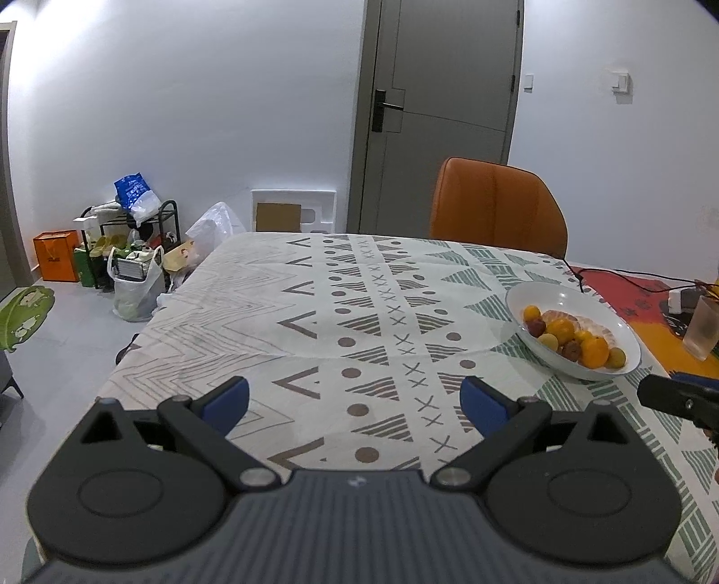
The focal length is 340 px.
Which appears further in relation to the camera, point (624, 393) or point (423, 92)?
point (423, 92)

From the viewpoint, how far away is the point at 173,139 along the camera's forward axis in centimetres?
149.8

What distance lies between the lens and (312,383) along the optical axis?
298 millimetres

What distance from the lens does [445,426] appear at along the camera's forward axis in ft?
0.866

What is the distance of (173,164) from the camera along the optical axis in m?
1.567

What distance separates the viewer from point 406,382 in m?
0.310

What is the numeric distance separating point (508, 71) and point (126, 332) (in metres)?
2.484

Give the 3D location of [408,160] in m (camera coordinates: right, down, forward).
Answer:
(0.276, -0.754, 1.676)

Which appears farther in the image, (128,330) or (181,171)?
(181,171)

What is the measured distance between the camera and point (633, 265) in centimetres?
85.4

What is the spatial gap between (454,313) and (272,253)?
306mm

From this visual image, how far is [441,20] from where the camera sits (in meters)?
1.269

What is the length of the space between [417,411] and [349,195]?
1622 mm

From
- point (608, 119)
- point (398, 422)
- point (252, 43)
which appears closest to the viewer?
point (398, 422)

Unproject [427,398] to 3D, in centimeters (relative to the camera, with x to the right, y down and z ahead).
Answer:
(6.5, 9.0, 29.4)

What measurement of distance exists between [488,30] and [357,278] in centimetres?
182.5

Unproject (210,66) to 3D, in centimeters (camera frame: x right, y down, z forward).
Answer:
(-76.9, -123.2, 131.9)

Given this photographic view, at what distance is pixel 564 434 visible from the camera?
0.081 meters

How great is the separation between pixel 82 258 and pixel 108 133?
791 millimetres

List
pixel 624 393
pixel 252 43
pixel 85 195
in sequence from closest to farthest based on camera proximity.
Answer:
pixel 624 393 → pixel 252 43 → pixel 85 195

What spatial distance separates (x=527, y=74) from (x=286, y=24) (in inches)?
51.29

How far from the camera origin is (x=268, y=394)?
0.279m

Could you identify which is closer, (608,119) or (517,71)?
(608,119)
